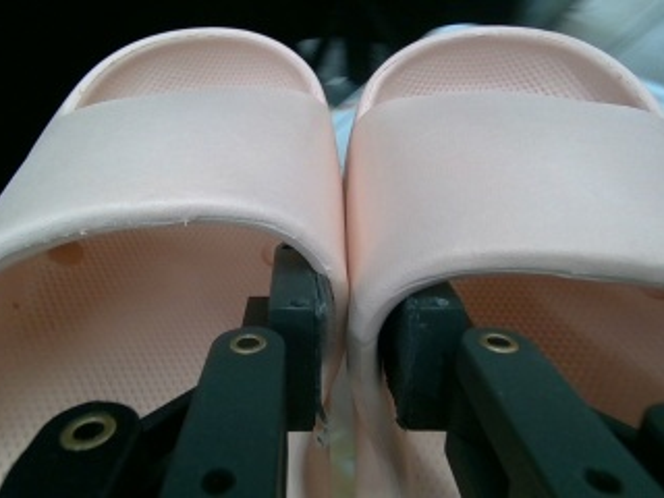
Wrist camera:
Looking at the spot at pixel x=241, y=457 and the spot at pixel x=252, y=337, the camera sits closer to the spot at pixel x=241, y=457.
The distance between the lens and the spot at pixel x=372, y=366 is 9.2 cm.
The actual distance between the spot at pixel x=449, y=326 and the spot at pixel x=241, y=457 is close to 4.2 cm.
